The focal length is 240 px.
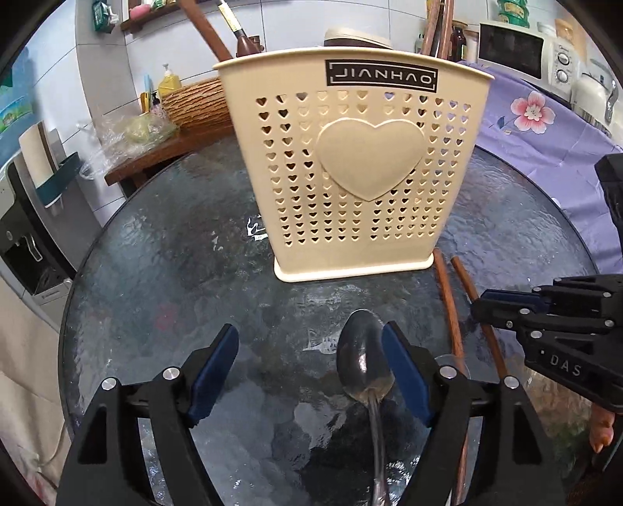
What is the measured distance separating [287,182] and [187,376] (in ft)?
0.339

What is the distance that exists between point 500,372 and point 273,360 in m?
0.165

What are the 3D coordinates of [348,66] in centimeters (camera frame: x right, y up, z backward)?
(1.6, 8.2, -7.5)

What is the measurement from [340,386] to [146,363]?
14.9cm

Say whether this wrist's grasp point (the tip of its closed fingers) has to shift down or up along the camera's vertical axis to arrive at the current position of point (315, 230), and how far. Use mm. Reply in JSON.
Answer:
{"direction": "up", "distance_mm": 55}

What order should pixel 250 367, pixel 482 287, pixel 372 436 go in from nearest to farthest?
pixel 372 436 → pixel 250 367 → pixel 482 287

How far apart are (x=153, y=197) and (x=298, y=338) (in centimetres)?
33.5

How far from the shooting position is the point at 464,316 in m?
0.154

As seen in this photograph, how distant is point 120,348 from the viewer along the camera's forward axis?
0.497 feet

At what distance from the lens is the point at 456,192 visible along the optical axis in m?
0.130

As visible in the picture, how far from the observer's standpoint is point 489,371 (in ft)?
0.401

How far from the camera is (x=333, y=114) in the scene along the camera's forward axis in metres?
0.093

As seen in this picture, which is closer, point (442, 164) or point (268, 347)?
point (442, 164)

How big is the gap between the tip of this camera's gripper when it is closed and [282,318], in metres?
0.044

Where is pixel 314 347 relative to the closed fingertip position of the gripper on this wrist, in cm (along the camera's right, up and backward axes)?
(0.2, -2.2, -2.2)

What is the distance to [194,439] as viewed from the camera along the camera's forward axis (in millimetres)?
109

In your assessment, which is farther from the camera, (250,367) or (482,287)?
(482,287)

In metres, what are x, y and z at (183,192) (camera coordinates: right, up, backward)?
(-0.193, 0.105, -0.313)

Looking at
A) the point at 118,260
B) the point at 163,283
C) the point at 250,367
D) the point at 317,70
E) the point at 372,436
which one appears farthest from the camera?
the point at 118,260

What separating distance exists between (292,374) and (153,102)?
1.040m

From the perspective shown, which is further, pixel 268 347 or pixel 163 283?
pixel 163 283

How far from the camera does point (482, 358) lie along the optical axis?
0.130 metres

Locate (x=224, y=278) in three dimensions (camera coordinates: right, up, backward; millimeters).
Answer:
(-75, -15, -197)

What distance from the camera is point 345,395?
12.9 centimetres

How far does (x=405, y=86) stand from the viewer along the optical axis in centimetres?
8.1

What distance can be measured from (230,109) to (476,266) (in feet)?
0.742

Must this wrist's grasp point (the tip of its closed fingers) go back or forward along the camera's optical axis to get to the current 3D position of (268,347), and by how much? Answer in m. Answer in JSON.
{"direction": "forward", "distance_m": 0.024}
